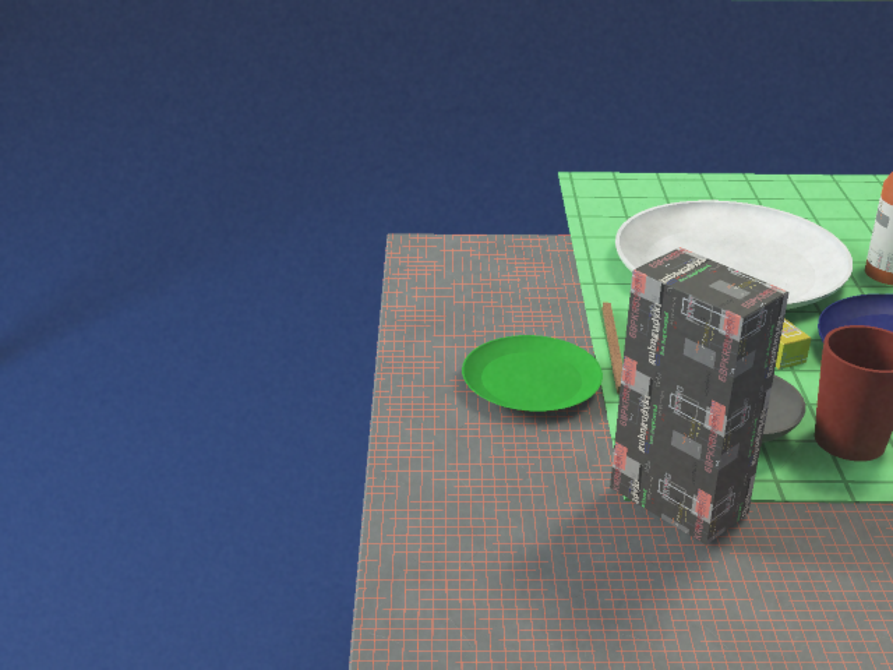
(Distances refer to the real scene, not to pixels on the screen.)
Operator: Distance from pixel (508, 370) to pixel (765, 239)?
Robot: 42.5 cm
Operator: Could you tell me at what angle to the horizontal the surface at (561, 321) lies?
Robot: 0°
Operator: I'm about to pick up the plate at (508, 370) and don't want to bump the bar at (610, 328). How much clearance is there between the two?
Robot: 1.3 cm
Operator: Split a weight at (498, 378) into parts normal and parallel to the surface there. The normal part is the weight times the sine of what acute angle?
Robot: 90°
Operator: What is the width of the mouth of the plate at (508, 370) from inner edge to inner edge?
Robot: 12.8 cm
